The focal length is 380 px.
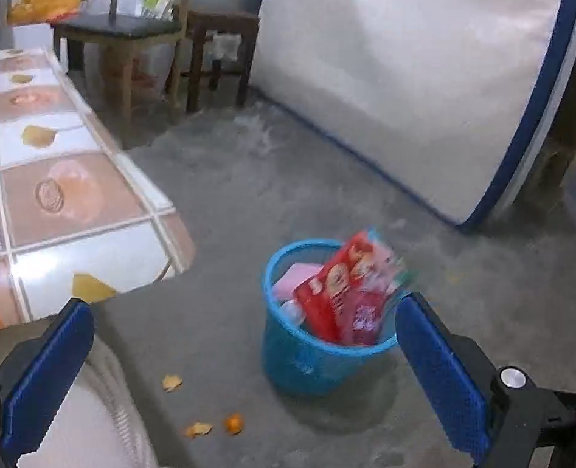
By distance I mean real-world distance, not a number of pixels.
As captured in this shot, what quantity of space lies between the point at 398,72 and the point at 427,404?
3.729 ft

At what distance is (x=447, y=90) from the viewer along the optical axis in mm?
1168

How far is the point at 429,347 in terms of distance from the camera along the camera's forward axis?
95mm

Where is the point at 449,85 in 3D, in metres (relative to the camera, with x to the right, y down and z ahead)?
(0.582, -0.501, 1.155)

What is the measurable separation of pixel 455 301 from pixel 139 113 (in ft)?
4.543

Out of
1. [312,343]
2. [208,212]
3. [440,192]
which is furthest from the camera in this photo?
[440,192]

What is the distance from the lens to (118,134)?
125.8 centimetres

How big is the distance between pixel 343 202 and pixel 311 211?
0.494 feet

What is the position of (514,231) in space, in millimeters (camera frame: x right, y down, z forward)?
(969, 11, 1386)

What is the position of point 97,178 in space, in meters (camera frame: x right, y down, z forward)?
(-0.140, -0.040, 0.250)

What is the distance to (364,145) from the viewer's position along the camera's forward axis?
1487mm

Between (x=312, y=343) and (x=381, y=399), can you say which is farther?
(x=381, y=399)

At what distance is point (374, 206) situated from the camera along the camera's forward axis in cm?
126.7

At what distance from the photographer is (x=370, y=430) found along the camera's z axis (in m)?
0.631

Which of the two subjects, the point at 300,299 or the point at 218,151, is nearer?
the point at 300,299

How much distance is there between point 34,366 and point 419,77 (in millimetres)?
1416

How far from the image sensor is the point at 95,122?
13.00 inches

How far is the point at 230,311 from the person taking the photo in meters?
0.784

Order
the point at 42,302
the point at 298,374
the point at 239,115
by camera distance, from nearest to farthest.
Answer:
the point at 42,302, the point at 298,374, the point at 239,115

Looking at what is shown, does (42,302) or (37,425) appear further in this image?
(42,302)

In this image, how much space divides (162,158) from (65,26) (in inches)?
23.97

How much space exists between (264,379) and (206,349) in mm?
126

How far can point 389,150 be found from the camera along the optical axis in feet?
4.615
